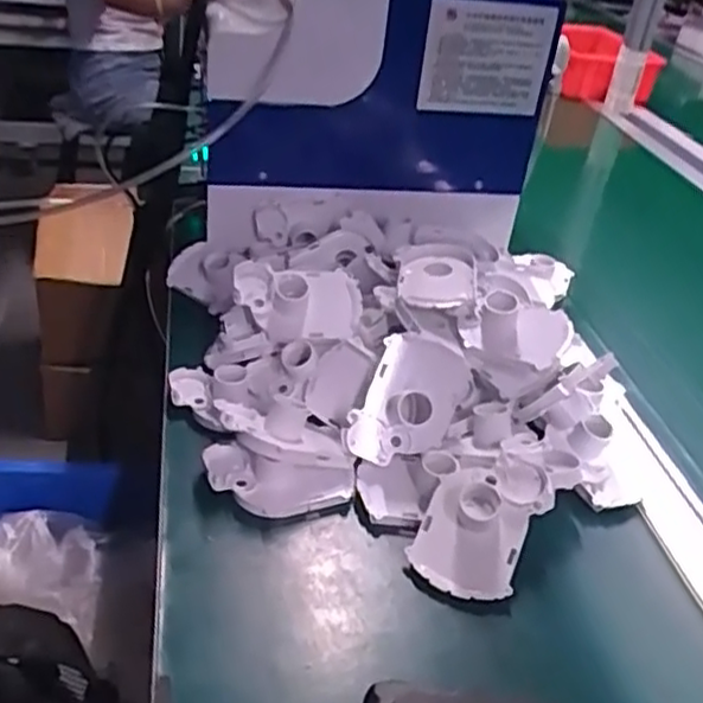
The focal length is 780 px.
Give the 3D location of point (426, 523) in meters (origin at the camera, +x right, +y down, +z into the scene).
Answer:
(0.049, 0.112, 0.508)

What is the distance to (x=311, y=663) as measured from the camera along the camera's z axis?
1.455ft

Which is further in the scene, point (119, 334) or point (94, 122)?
point (94, 122)

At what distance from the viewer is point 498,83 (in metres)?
0.680

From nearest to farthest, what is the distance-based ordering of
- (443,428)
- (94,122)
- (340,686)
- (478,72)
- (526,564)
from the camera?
(340,686), (526,564), (443,428), (478,72), (94,122)

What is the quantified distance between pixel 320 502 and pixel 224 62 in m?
0.347

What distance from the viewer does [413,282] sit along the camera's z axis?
2.011ft

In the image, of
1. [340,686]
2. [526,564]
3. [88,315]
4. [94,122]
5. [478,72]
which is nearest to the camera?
[340,686]

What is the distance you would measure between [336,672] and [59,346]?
44.79 inches

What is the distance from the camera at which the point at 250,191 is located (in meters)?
0.715

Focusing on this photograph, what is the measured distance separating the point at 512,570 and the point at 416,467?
0.101 m

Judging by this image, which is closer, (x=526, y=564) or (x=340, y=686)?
(x=340, y=686)

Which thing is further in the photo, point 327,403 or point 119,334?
point 119,334

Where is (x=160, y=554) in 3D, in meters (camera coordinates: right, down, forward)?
(-0.123, 0.131, 0.498)

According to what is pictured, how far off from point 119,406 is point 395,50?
3.333ft

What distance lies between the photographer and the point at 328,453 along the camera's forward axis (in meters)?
0.542

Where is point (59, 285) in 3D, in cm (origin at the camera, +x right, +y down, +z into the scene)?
(-50.1, -11.4, 133.4)

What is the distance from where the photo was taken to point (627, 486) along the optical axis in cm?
56.4

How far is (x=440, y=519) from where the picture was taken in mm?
506

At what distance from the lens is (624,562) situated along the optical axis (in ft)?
1.736

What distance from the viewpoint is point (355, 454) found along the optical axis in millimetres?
553

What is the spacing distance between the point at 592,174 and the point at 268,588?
1108 millimetres

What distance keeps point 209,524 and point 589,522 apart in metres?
0.269
